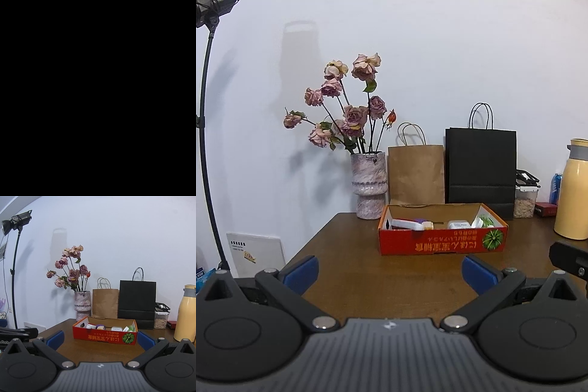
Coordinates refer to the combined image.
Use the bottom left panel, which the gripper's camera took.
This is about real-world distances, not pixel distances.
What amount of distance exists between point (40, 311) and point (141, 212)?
1.391 metres

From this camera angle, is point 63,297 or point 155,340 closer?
point 155,340

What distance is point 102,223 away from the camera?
85.5 cm

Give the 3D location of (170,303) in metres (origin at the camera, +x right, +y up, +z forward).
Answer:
(0.558, -0.062, 0.730)

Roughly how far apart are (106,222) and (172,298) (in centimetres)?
83.7

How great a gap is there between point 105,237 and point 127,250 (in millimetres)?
221

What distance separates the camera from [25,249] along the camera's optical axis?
1.148 metres

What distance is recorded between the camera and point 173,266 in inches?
27.91

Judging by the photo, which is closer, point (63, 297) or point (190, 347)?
point (190, 347)

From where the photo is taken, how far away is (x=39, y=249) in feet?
3.508

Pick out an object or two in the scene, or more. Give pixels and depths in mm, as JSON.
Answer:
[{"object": "yellow thermos", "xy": [187, 313], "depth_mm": 424}]

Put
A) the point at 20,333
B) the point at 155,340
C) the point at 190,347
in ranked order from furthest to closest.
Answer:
1. the point at 20,333
2. the point at 155,340
3. the point at 190,347

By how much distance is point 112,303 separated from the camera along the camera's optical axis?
792 millimetres

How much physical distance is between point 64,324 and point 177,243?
43.34 inches

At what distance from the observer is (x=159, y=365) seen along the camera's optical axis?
0.046 metres

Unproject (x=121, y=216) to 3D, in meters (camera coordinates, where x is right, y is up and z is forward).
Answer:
(0.197, 0.694, 0.804)

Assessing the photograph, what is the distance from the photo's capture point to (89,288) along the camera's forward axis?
91.5 cm

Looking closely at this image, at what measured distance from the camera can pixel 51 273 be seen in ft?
2.705
